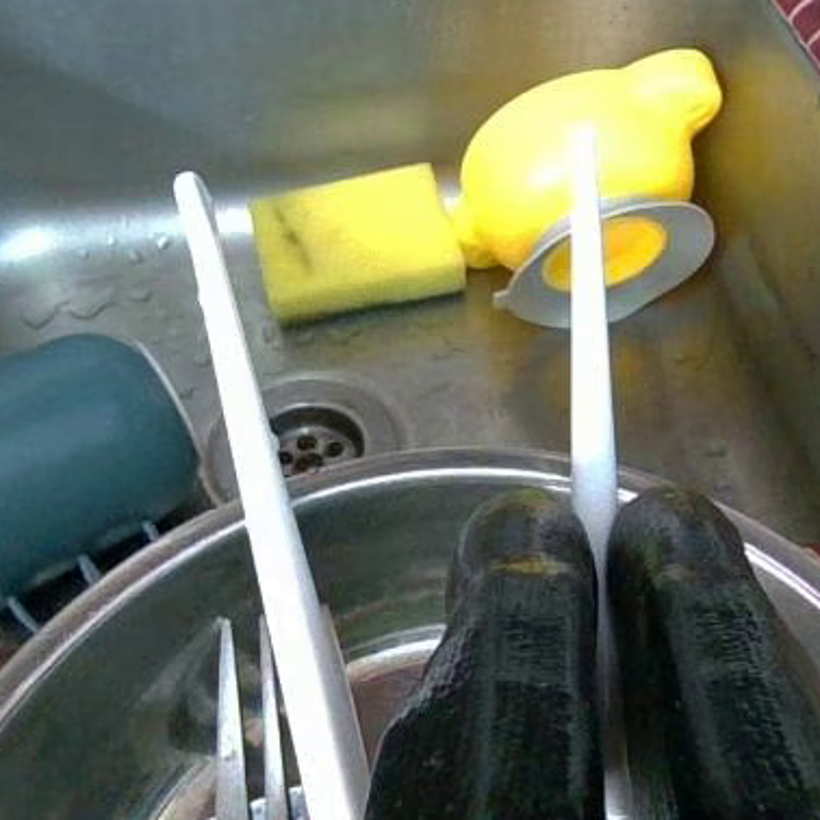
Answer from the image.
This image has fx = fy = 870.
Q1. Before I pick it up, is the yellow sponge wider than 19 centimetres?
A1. No.

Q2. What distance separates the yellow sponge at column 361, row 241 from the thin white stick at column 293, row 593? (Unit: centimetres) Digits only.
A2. 32.0

